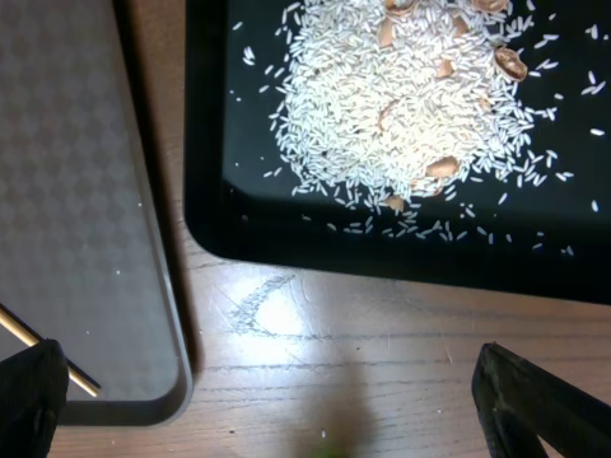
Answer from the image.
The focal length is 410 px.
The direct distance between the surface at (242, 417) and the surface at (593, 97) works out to 29 cm.
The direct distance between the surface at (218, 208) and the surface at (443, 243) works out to 13 cm.
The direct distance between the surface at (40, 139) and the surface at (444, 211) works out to 25 cm.
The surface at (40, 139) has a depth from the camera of 24 cm.
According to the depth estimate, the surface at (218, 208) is 25 cm from the camera.
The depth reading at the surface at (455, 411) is 29 cm.
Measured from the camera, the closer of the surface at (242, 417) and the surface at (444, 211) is the surface at (444, 211).
